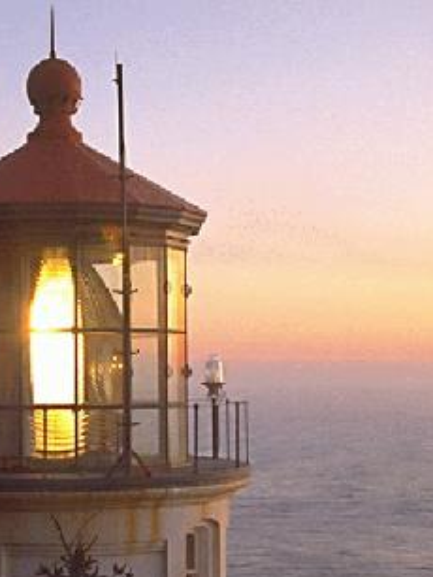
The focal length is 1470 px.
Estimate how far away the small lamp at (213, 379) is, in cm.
1052.3
